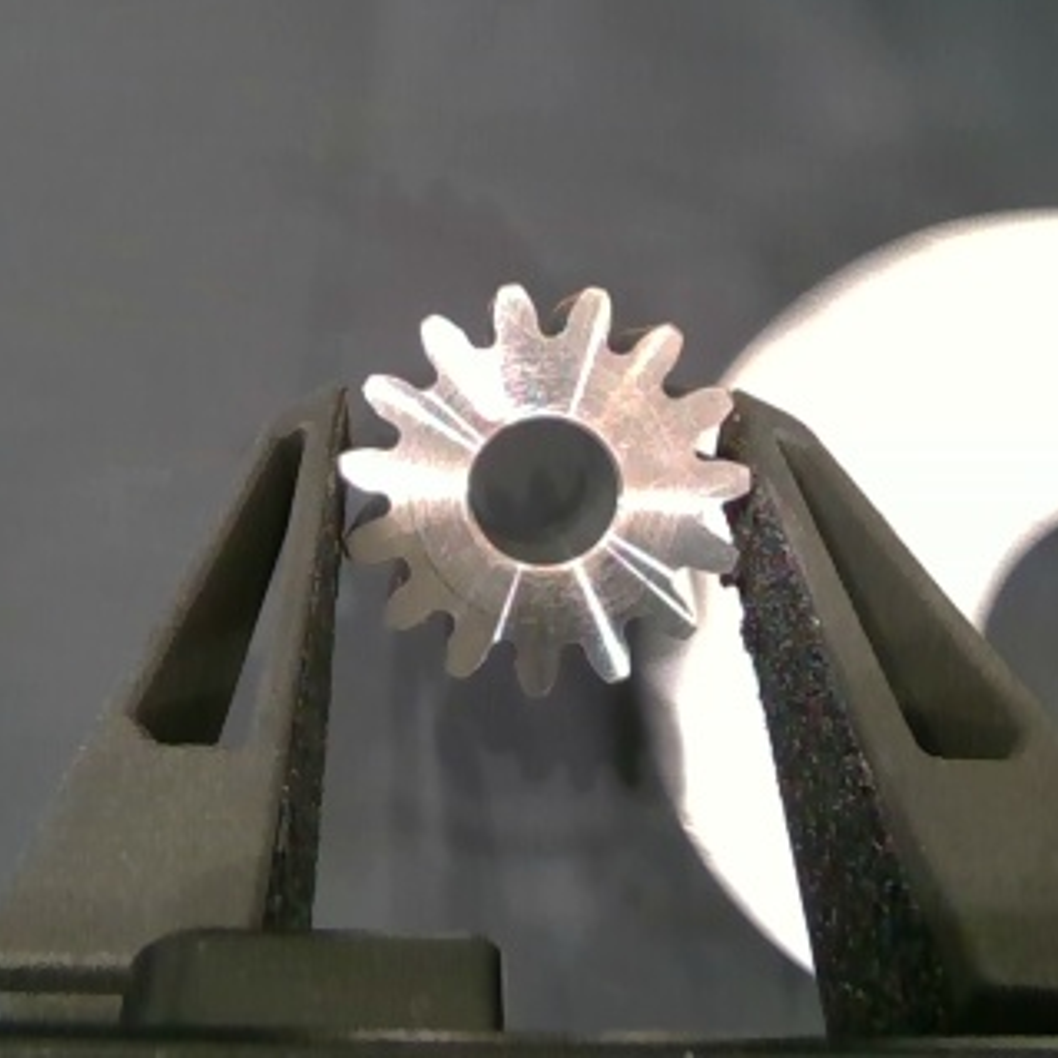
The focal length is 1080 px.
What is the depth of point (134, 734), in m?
0.076
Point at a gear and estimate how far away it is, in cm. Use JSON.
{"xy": [502, 532], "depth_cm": 11.5}
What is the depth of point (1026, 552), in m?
0.177
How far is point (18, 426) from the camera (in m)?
0.172
